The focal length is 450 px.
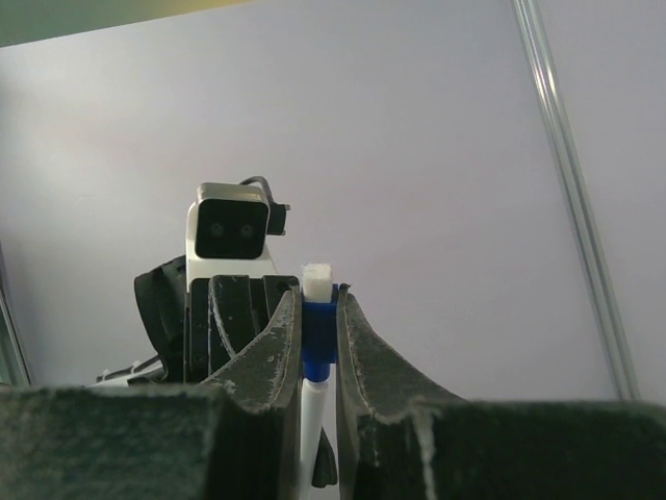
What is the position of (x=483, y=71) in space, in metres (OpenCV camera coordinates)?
(0.284, -0.337, 0.849)

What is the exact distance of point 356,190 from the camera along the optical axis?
31.45 inches

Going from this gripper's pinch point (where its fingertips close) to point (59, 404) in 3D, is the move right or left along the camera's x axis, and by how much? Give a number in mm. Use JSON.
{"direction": "left", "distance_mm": 17}

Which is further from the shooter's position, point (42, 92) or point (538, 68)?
point (538, 68)

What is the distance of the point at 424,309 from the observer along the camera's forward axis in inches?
32.50

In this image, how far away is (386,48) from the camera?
2.653 feet

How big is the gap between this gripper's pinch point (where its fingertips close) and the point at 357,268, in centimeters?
65.3

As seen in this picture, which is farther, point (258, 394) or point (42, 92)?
point (42, 92)

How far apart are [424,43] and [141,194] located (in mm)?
569

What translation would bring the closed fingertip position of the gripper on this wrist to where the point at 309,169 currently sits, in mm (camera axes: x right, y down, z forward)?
(-37, -157, 631)

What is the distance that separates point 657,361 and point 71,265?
1013 mm

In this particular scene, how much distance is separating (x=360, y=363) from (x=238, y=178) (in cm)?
69.9

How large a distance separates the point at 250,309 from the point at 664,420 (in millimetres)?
210

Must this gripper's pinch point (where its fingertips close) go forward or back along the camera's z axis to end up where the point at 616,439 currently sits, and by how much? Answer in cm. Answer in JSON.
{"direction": "back", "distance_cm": 11.7}

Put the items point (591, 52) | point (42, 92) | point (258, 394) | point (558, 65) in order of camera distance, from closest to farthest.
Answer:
point (258, 394), point (42, 92), point (591, 52), point (558, 65)

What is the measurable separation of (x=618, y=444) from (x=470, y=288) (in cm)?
84.9

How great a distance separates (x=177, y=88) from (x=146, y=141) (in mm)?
102

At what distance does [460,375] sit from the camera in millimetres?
839

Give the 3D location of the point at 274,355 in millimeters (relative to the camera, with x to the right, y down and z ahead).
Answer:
(-12, 22, 92)

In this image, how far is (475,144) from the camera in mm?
846

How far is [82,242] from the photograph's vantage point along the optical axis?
701 mm

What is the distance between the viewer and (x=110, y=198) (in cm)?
71.0

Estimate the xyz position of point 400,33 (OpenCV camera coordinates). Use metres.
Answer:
(0.122, -0.392, 0.814)

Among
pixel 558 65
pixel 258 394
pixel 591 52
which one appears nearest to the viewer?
pixel 258 394

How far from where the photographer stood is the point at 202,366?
0.772ft

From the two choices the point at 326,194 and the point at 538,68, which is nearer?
the point at 326,194

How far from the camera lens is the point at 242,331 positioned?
0.727 feet
